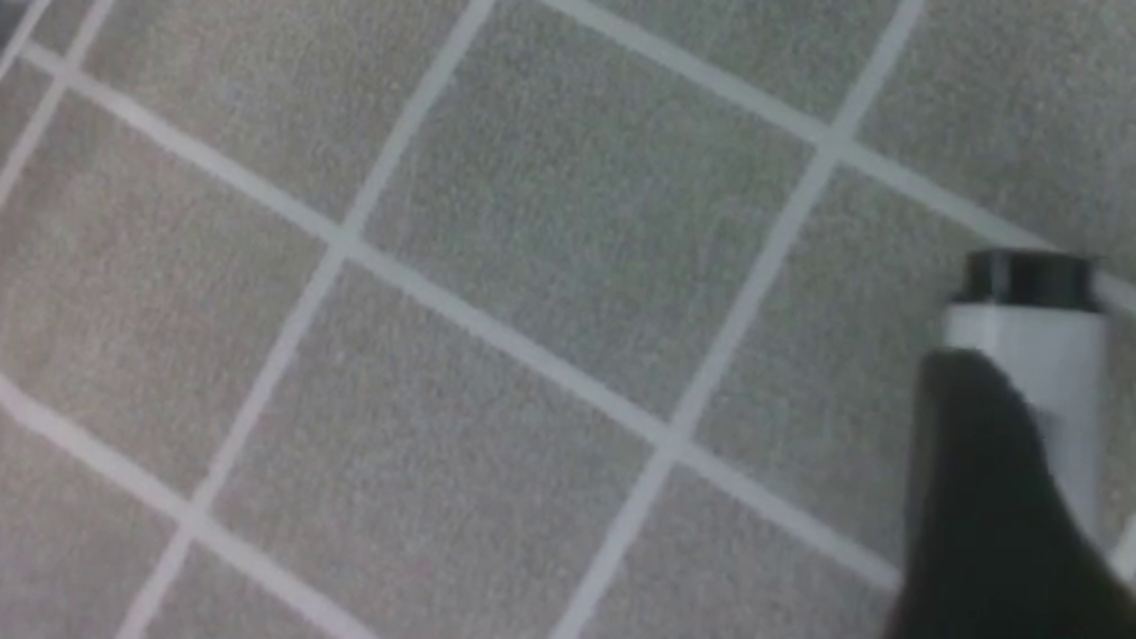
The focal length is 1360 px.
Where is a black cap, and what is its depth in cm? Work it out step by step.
Location: (1006, 277)
Opposite edges: (965, 275), (1091, 283)
Size in pixels = √((1091 − 965)² + (283 − 275)²) = 126 px
True size ≈ 1.3 cm
Distance = focal length × true size ÷ size in pixels = 1360 × 1.3 ÷ 126 = 14.0 cm
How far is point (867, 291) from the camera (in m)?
0.15
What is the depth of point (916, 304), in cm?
15.2
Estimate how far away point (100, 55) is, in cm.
18.3
